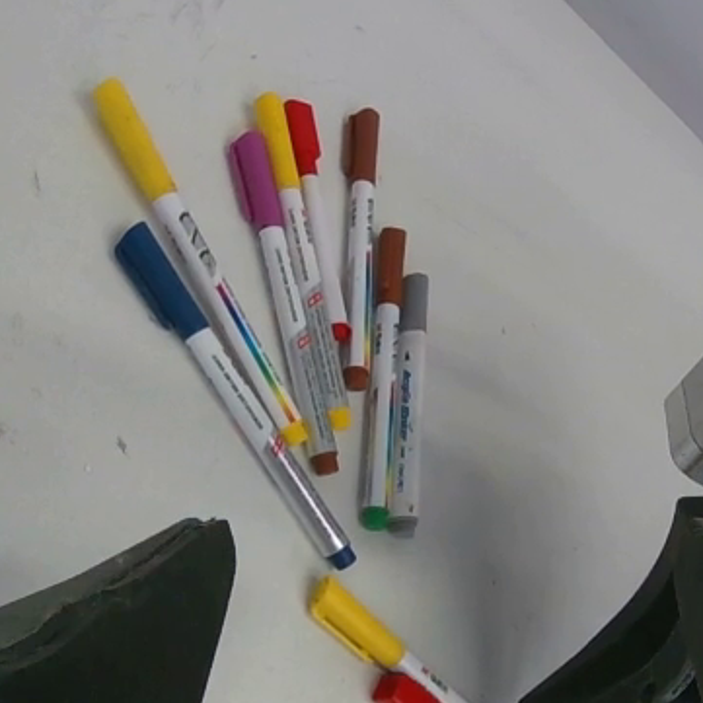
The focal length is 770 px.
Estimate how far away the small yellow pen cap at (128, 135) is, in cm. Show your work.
True size: about 4.3 cm
Edges: (101, 83), (160, 194)
Apparent size = sqrt((160 - 101)^2 + (194 - 83)^2) = 126 px
Depth = focal length * true size / apparent size = 770 * 4.3 / 126 = 26.3 cm
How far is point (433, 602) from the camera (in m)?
0.315
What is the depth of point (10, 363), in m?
0.228
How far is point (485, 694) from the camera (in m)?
0.321
